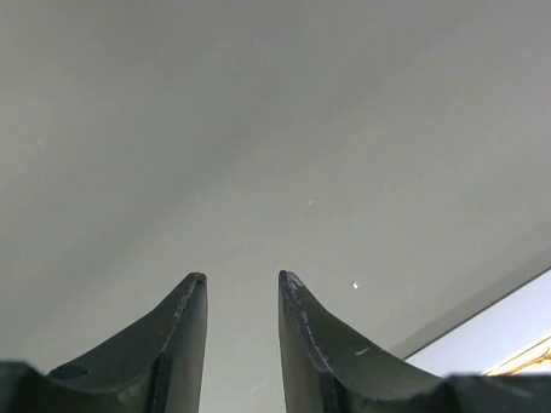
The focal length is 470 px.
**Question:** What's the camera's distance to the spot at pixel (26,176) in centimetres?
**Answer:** approx. 20.3 cm

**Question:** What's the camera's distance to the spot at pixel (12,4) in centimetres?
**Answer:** approx. 17.1 cm

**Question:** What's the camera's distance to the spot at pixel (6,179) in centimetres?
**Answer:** approx. 20.1 cm

